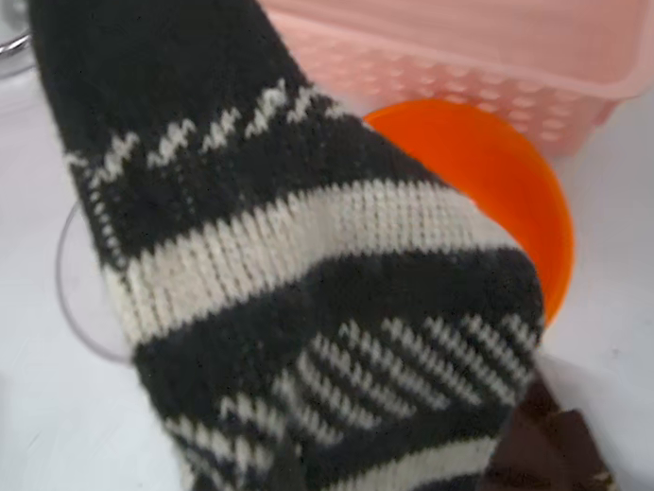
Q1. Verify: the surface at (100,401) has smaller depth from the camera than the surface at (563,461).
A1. No.

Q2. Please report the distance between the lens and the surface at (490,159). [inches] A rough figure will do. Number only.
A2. 12

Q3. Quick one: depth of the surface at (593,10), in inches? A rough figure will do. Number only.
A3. 14

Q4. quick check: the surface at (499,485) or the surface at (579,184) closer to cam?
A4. surface at (499,485)

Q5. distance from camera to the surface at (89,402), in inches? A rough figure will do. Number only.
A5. 13

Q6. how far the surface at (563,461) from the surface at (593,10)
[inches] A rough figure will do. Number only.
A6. 8

